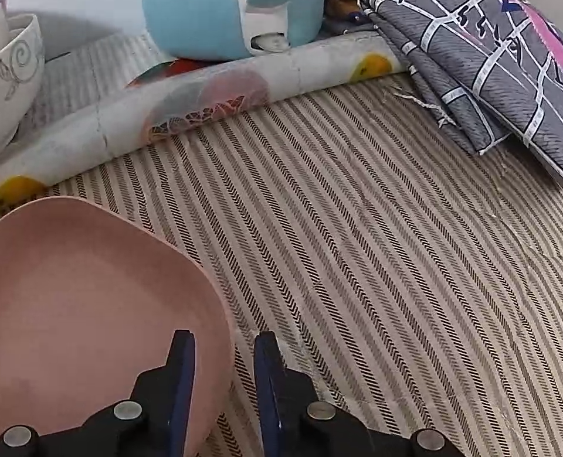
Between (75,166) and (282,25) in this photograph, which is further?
(282,25)

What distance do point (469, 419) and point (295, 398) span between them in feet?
0.36

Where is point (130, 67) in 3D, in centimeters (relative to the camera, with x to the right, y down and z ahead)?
(-11.7, -13.3, 25.2)

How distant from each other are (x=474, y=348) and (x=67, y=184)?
238 millimetres

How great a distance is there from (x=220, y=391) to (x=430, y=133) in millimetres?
205

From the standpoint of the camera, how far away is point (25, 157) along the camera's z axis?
16.7 centimetres

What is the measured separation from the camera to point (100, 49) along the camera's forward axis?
0.893ft

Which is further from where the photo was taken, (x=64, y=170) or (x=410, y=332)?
(x=64, y=170)

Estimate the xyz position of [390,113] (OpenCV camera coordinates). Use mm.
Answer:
(76, -78, 231)

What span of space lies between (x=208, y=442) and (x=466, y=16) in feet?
1.05

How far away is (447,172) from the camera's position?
208 millimetres

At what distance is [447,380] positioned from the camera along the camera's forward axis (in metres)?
0.14

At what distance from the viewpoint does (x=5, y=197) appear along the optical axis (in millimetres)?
160

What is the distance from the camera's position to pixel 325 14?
0.905ft

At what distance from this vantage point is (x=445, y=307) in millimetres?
161

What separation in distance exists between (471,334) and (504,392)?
36 mm

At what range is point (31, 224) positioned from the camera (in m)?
0.14

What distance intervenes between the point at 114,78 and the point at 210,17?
0.310ft

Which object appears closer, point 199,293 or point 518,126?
point 199,293

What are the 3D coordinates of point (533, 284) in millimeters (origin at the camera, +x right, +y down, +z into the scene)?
(149, 29, 171)

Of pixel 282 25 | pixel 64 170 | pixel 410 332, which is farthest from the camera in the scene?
pixel 282 25

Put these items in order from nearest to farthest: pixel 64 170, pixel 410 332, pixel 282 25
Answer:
pixel 410 332, pixel 64 170, pixel 282 25

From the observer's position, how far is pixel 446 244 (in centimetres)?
18.0
